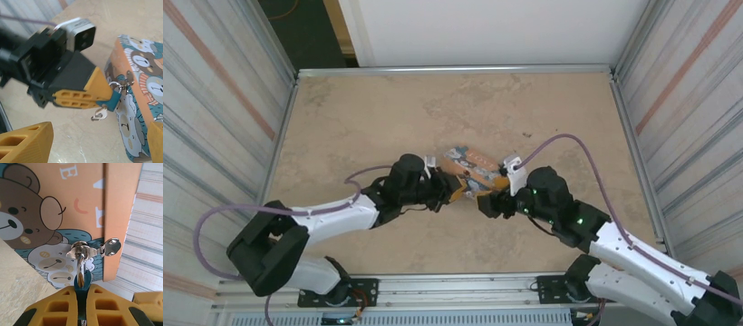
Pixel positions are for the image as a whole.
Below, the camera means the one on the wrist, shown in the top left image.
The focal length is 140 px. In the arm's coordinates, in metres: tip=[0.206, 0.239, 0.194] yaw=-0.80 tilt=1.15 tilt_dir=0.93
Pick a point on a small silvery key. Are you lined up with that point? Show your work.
Small silvery key: at (100, 113)
Going straight down, the gripper lands at: (128, 153)
Offset right in the image ≈ -0.020 m
Offset up in the image ≈ 0.036 m
Image right, in the arm's axes = (cos(yaw), sin(yaw)) = (cos(-0.80), sin(-0.80)) = (0.697, -0.717)
Image up, in the arm's axes = (-sin(yaw), cos(yaw)) = (0.717, 0.697)
Move = offset right * image right + offset up * image up = -0.020 * (0.697, -0.717) + 0.036 * (0.717, 0.697) = (0.012, 0.039) m
Goal = tip + move = (0.206, 0.239) + (0.012, 0.039) = (0.218, 0.278) m
Length of the move = sqrt(0.012^2 + 0.039^2) = 0.041 m
Lined up (within 0.02 m)? 0.041 >= 0.02, so no
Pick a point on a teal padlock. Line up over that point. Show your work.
Teal padlock: at (113, 100)
Going straight down, the gripper lands at: (128, 153)
Offset right in the image ≈ -0.004 m
Offset up in the image ≈ 0.052 m
Image right, in the arm's axes = (cos(yaw), sin(yaw)) = (cos(-0.80), sin(-0.80)) = (0.697, -0.717)
Image up, in the arm's axes = (-sin(yaw), cos(yaw)) = (0.717, 0.697)
Move = offset right * image right + offset up * image up = -0.004 * (0.697, -0.717) + 0.052 * (0.717, 0.697) = (0.034, 0.039) m
Goal = tip + move = (0.206, 0.239) + (0.034, 0.039) = (0.240, 0.278) m
Length of the move = sqrt(0.034^2 + 0.039^2) = 0.052 m
Lined up to begin with (within 0.02 m)? 0.052 >= 0.02, so no
